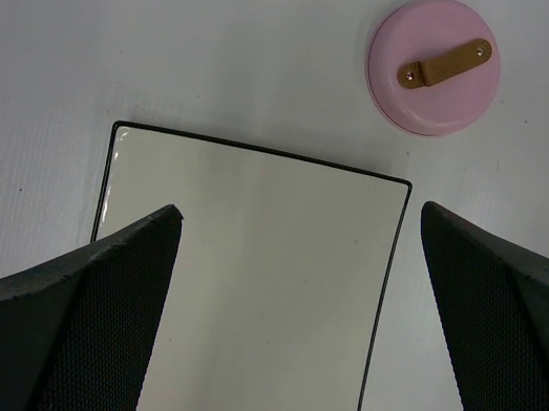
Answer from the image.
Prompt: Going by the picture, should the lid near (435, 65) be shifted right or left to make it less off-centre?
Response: Left

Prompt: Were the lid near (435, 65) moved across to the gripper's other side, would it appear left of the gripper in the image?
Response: Yes

